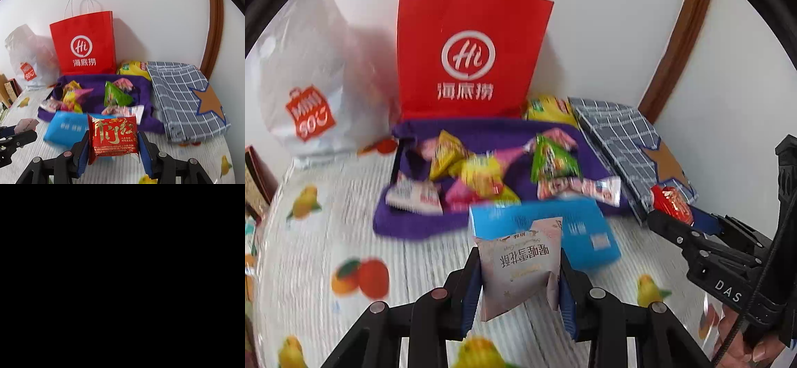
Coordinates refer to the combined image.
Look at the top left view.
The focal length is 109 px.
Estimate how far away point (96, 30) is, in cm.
28.2
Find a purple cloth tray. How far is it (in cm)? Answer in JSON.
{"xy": [95, 84], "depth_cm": 40.5}
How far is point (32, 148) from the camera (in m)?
0.22
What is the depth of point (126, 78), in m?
0.39
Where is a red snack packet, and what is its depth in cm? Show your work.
Pixel: (113, 135)
Endpoints: (89, 140), (137, 139)
Span in pixels = √((137 − 89)² + (140 − 139)²) = 48 px
Physical span ≈ 4.6 cm
Distance from the camera = focal length × physical span / span in pixels = 109 × 4.6 / 48 = 10.4 cm
